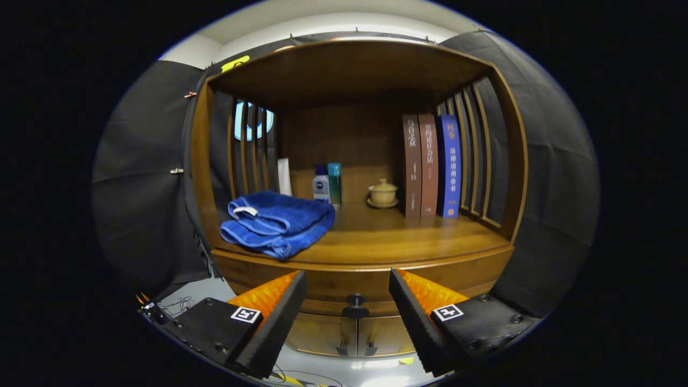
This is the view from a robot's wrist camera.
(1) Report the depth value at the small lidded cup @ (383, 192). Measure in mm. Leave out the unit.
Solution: 441
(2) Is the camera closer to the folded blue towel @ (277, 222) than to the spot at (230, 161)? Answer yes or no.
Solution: Yes.
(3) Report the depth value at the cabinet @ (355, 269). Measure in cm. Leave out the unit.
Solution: 21.1
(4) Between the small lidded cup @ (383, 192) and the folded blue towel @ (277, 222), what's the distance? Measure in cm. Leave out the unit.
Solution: 27.8
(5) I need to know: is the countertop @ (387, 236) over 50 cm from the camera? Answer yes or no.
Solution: No.
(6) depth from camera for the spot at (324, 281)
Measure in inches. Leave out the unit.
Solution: 8.5
